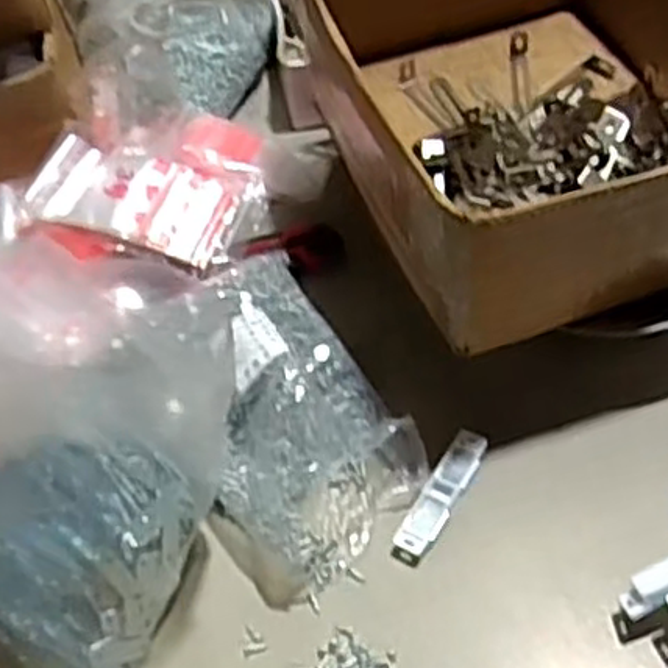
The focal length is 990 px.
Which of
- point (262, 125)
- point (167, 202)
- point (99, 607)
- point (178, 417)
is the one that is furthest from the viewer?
point (262, 125)

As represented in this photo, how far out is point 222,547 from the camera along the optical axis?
62.8 centimetres

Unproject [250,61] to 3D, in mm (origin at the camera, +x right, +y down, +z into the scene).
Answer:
(-72, -238, 876)

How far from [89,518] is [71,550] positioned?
2.0 cm

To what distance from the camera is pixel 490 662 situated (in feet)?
1.88

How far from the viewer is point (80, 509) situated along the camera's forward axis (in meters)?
0.58

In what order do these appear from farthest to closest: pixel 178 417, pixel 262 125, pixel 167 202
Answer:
pixel 262 125 > pixel 167 202 > pixel 178 417

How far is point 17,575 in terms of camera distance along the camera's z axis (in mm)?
569

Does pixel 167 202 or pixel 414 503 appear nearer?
pixel 414 503

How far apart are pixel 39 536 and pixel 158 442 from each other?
89 mm

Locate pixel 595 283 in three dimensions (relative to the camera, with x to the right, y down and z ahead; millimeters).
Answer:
(161, -31, 601)

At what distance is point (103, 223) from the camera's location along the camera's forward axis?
2.469ft

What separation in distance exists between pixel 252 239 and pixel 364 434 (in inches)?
7.76

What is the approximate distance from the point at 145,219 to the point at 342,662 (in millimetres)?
349

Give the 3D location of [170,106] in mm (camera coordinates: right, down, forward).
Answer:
(-133, -186, 826)

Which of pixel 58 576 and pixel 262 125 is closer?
pixel 58 576

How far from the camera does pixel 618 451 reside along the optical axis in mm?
651

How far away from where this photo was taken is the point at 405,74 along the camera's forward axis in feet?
2.53

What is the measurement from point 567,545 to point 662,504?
0.225 feet

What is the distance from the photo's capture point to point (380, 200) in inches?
25.24

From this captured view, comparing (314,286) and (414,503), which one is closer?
(414,503)

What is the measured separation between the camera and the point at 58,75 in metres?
0.78

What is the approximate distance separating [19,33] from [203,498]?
38.4 cm
